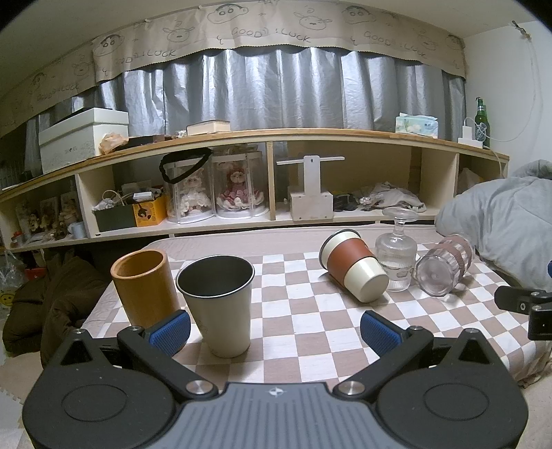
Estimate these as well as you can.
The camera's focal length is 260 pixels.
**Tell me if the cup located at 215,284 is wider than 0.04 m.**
yes

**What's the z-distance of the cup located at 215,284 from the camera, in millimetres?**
302

